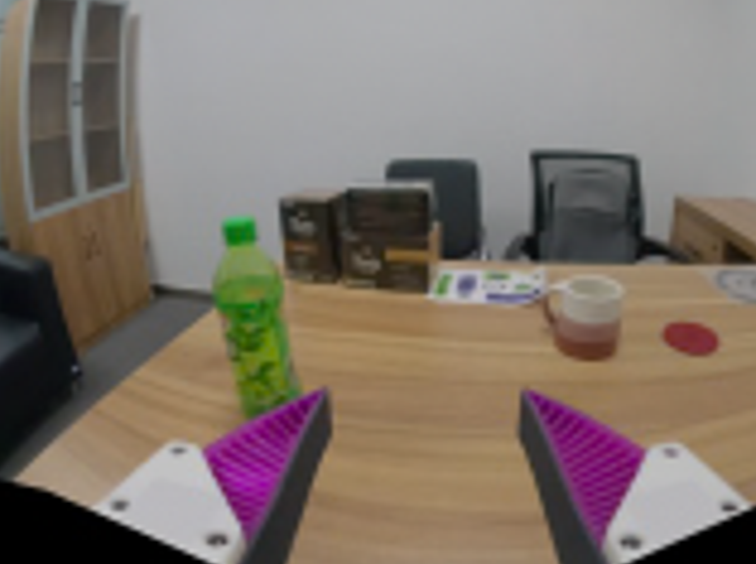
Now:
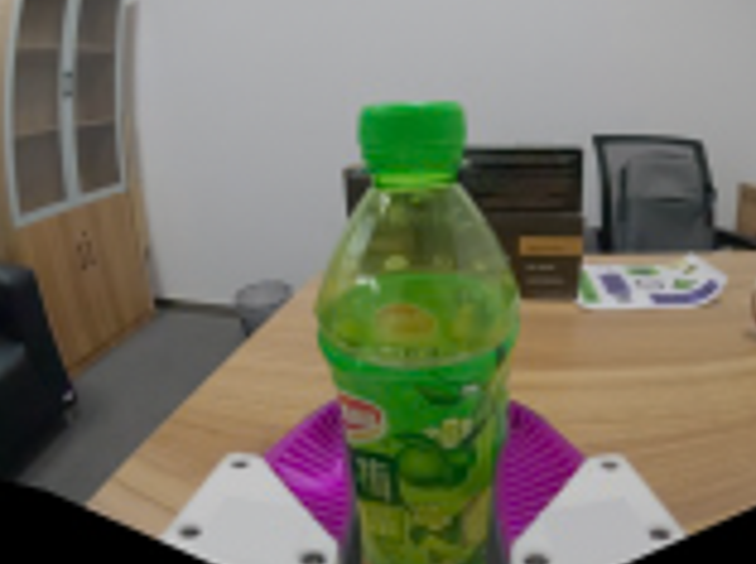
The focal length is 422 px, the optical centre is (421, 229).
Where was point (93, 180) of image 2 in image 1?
[98, 180]
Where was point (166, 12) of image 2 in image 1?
[165, 26]
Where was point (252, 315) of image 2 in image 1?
hidden
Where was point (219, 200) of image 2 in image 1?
[211, 198]
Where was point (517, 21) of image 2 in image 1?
[476, 44]
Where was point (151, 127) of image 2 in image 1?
[152, 131]
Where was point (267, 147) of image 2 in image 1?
[254, 153]
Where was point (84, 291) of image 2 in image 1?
[89, 278]
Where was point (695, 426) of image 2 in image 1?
[448, 377]
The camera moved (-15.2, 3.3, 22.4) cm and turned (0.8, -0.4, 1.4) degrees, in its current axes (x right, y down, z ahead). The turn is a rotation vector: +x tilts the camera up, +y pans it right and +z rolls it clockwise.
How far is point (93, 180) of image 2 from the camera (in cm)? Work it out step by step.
Same point in image 1: (98, 180)
Lens distortion: too large to triangulate
Depth ≈ 160.3 cm
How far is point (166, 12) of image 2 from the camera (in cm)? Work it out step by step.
Same point in image 1: (165, 26)
Lens distortion: too large to triangulate
Depth ≈ 168.3 cm
